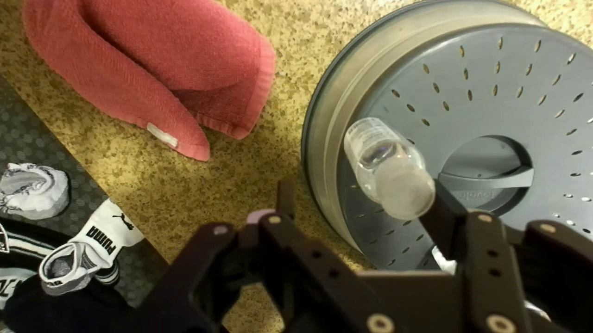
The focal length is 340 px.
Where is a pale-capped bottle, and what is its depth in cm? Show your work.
Position in the image: (384, 162)
Endpoints: (366, 194), (410, 144)
Apparent size = sqrt((410 - 366)^2 + (194 - 144)^2) = 67 px
Physical size: about 3.4 cm
Distance from the camera = focal length * physical size / apparent size = 340 * 3.4 / 67 = 17.3 cm
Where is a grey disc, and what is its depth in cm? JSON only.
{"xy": [491, 115], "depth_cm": 23.1}
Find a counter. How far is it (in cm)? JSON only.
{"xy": [208, 194], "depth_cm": 34.1}
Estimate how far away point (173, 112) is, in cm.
27.1
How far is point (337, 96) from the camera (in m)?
0.275
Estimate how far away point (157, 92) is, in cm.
25.7
